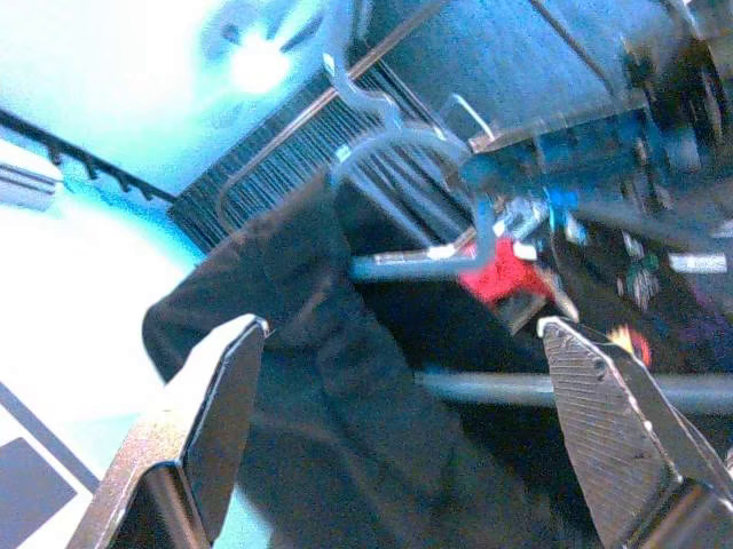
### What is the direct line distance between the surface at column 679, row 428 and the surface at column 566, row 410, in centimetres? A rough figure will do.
3

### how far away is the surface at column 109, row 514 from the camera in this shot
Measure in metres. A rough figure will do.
0.06

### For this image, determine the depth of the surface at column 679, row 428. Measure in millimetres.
71

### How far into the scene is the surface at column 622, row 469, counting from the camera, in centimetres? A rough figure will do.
8

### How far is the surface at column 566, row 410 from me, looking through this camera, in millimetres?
98

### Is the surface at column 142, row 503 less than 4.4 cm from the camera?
No

